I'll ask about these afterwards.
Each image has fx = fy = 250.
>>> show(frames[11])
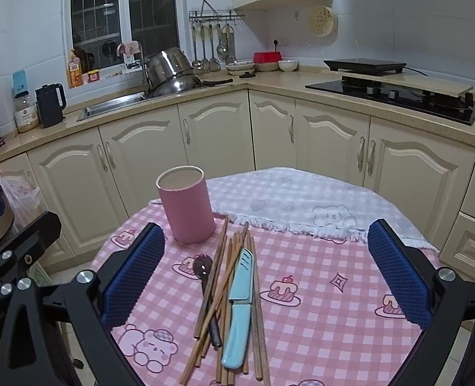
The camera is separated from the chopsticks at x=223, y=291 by 316 millimetres.
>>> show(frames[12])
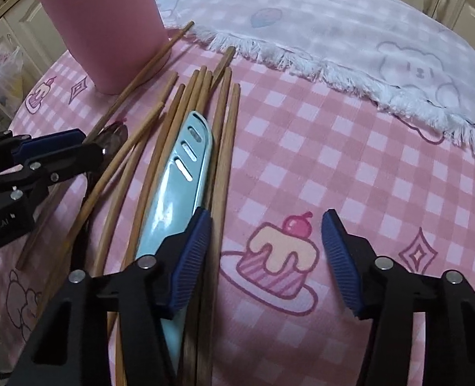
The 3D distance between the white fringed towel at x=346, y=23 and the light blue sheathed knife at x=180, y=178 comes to 191 millimetres.
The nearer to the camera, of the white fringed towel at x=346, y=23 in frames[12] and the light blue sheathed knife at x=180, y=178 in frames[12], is the light blue sheathed knife.
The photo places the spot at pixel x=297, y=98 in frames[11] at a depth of 1034 millimetres.
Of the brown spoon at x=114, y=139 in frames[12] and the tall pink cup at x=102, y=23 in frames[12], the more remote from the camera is the brown spoon.
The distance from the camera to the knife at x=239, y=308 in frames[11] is 289 millimetres.
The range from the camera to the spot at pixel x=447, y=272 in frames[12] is 61 millimetres.
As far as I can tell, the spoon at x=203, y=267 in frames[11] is 366 millimetres from the camera.
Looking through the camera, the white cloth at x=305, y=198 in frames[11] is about 480 millimetres away.
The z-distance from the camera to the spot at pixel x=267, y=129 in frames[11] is 1336 millimetres.
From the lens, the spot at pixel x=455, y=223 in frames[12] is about 107 millimetres away.
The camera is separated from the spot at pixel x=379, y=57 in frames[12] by 151 millimetres.
